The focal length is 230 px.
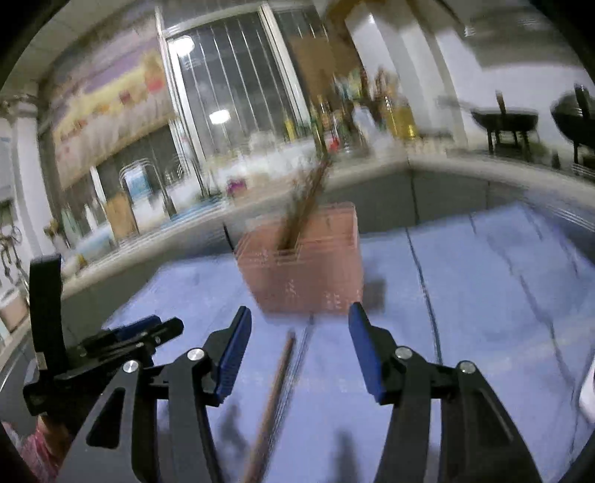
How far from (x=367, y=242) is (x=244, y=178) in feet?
2.634

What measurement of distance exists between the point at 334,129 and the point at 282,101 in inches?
18.84

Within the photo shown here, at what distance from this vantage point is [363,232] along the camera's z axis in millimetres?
853

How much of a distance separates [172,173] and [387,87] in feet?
4.121

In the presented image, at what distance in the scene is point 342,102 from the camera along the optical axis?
3.300ft

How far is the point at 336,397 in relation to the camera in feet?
0.665

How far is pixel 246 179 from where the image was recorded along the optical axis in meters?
1.070

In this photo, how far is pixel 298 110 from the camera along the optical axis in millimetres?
1180

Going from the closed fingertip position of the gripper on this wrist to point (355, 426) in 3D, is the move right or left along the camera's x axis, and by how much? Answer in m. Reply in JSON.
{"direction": "right", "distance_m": 0.052}

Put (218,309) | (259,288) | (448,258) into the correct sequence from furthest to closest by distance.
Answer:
(218,309)
(448,258)
(259,288)

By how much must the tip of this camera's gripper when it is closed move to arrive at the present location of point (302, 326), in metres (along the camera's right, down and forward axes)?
(0.003, 0.065, 0.181)

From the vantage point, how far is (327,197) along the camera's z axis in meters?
0.771

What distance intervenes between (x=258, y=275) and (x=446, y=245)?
344 millimetres

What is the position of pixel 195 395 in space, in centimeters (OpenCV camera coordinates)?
(-3.3, 4.4, 5.6)

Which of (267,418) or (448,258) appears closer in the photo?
(267,418)

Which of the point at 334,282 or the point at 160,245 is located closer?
the point at 334,282

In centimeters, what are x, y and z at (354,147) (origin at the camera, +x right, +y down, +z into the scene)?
(24.1, -47.1, 91.5)

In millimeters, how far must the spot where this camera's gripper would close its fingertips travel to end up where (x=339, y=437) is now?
144

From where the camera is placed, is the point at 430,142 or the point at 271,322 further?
the point at 430,142

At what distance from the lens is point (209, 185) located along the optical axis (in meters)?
1.140

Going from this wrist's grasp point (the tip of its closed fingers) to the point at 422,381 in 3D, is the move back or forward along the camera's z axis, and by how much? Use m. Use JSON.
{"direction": "back", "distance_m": 0.069}

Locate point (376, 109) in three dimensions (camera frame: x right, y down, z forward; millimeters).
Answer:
(417, -790, 1017)

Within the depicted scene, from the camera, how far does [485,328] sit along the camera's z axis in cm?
19.7

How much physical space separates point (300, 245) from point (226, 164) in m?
1.020

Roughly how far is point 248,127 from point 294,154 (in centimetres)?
41.7

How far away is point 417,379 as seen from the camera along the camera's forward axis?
0.201 ft

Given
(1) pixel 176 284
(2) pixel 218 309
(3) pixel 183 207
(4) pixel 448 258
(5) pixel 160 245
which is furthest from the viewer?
(3) pixel 183 207
